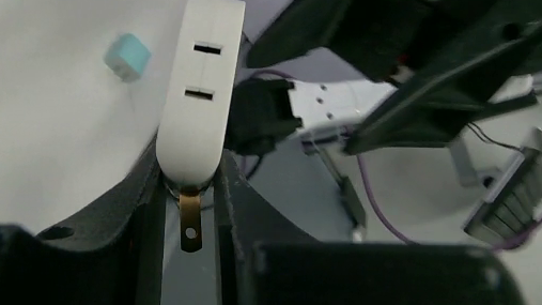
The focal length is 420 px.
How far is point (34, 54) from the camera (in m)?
0.422
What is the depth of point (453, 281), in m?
0.032
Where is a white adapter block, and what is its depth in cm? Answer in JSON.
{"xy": [191, 133], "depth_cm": 10.5}
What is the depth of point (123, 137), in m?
0.486
